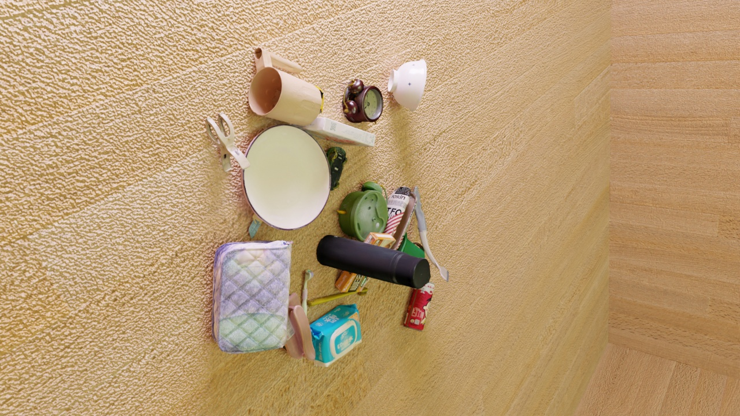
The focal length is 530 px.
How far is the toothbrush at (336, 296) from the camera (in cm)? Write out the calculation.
Opposite edges: (307, 303), (367, 290)
Physical size parallel to the image plane ≈ 13.8 cm
Size in the image = √((367 − 307)² + (303 − 290)²) = 61 px
Depth = focal length × physical size / size in the image = 530 × 13.8 / 61 = 119.9 cm
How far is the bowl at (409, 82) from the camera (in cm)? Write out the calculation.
Opposite edges: (411, 61), (411, 111)
Physical size parallel to the image plane ≈ 11.3 cm
Size in the image = 111 − 61 = 50 px
Depth = focal length × physical size / size in the image = 530 × 11.3 / 50 = 119.8 cm
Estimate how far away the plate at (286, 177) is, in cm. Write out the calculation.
Opposite edges: (286, 124), (286, 230)
Physical size parallel to the image plane ≈ 19.3 cm
Size in the image = 230 − 124 = 106 px
Depth = focal length × physical size / size in the image = 530 × 19.3 / 106 = 96.5 cm
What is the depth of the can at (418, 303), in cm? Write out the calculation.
Opposite edges: (427, 283), (414, 329)
Physical size parallel to the image plane ≈ 12.8 cm
Size in the image = √((427 − 414)² + (329 − 283)²) = 48 px
Depth = focal length × physical size / size in the image = 530 × 12.8 / 48 = 141.3 cm
